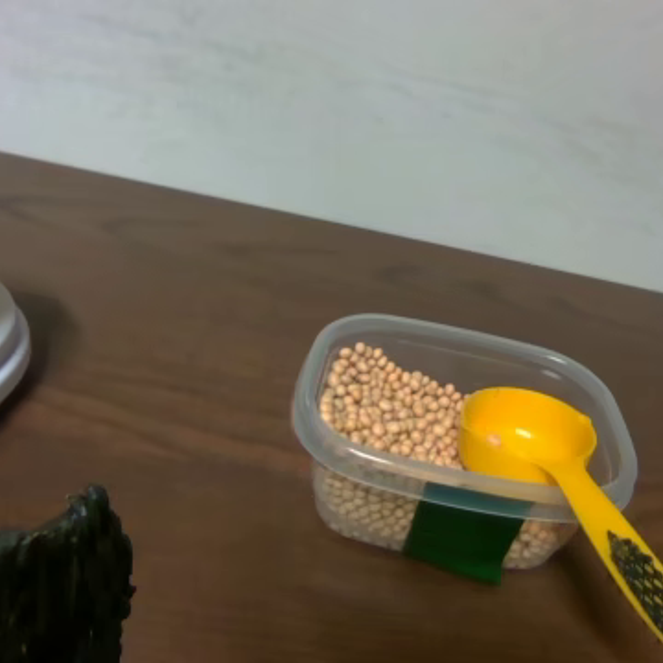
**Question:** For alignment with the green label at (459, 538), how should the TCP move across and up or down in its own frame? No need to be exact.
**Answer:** 2 centimetres to the right, 13 centimetres down.

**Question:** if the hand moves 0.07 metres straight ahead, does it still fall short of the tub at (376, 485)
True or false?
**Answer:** True.

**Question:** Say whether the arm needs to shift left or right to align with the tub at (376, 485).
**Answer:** Left.

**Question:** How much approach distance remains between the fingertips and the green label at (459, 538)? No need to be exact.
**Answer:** Around 13 centimetres.

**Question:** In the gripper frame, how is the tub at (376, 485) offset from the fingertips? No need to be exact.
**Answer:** 1 centimetre to the left, 9 centimetres down, 12 centimetres forward.

